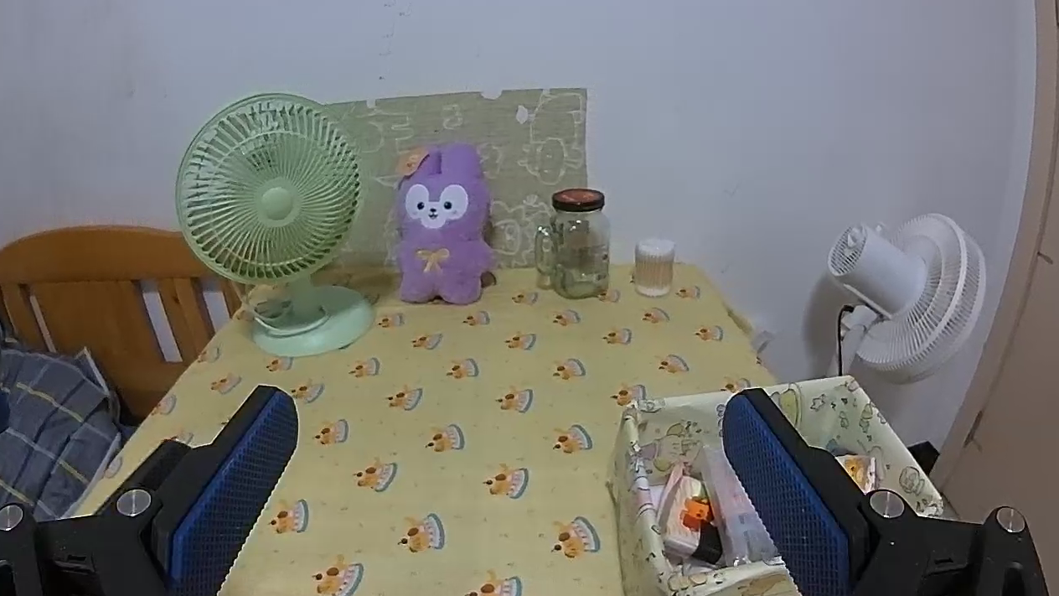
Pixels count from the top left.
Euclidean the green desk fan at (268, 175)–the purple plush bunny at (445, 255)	27.8 cm
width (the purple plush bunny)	12.1 cm
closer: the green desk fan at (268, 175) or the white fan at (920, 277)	the green desk fan
